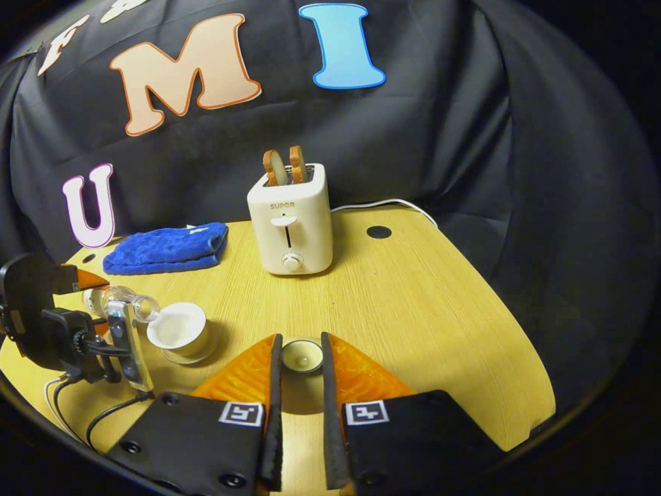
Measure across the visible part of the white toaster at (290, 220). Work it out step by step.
Actual span ≈ 12.3 cm
Endpoints: (252, 225), (329, 216)
Apparent span = √((329 − 252)² + (225 − 216)²) = 78 px
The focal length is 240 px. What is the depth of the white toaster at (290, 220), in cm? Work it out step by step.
Distance from the camera = focal length × actual span / apparent span = 240 × 12.3 / 78 = 37.8 cm
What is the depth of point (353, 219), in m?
0.598
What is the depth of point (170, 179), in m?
0.627
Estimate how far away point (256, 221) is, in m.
0.380
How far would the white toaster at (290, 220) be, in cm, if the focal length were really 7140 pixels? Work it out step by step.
Distance from the camera = focal length × actual span / apparent span = 7140 × 12.3 / 78 = 1125.9 cm
